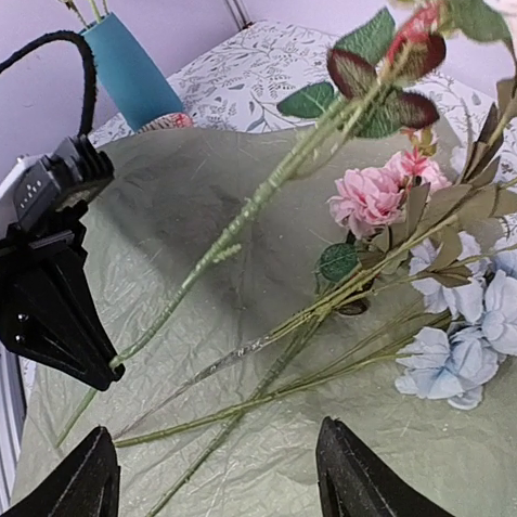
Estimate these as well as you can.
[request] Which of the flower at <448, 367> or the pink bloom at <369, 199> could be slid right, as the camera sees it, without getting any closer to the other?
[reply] The flower
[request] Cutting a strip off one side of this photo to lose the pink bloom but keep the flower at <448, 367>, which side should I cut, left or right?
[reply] Left
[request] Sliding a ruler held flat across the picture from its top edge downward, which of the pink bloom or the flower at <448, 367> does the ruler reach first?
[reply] The pink bloom
